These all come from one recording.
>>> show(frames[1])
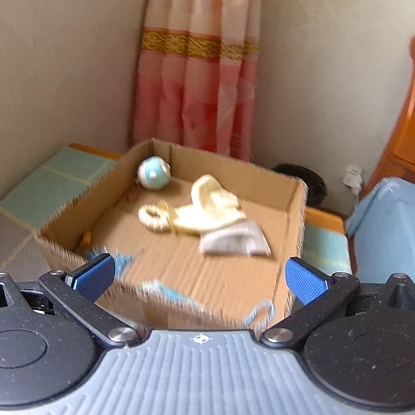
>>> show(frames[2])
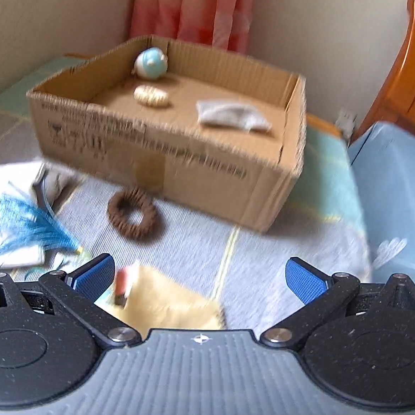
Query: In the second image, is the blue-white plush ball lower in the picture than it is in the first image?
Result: No
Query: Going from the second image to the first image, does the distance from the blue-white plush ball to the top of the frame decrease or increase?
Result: Increase
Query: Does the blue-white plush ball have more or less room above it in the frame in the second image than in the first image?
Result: Less
